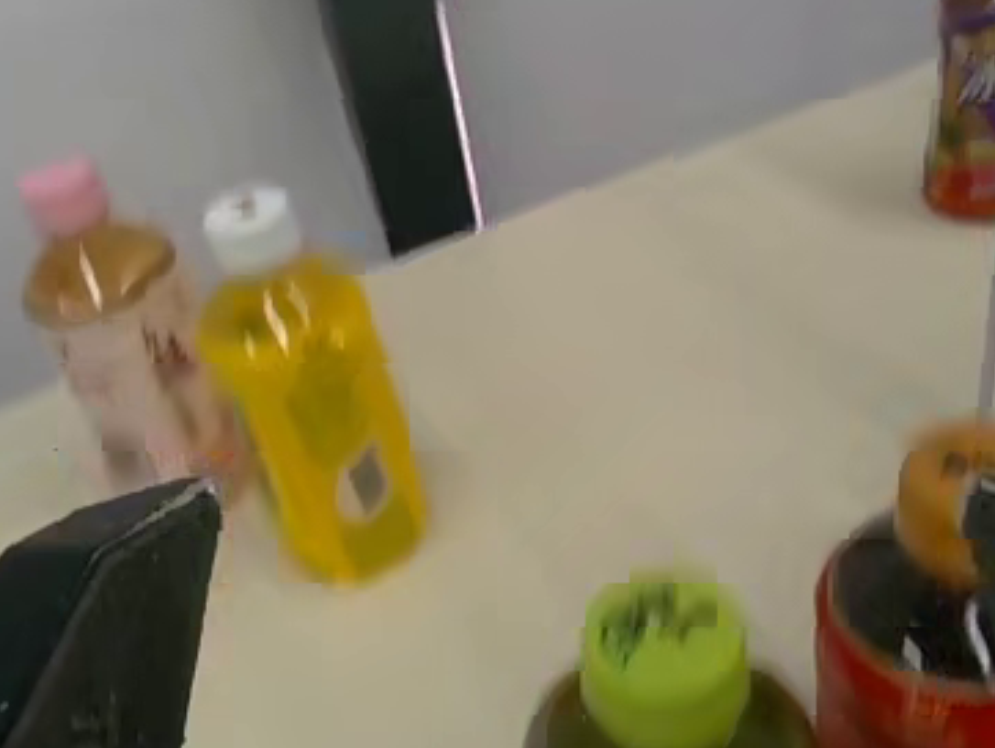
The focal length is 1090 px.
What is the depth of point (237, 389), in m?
0.373
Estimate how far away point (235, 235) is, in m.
0.352
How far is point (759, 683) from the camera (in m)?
0.222
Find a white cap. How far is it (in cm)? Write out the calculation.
Location: (251, 221)
Edges: (211, 244), (293, 214)
Span in pixels = sqrt((293 - 211)**2 + (244 - 214)**2) = 87 px
Physical span ~ 2.9 cm
Depth = focal length * physical span / span in pixels = 1090 * 2.9 / 87 = 36.3 cm
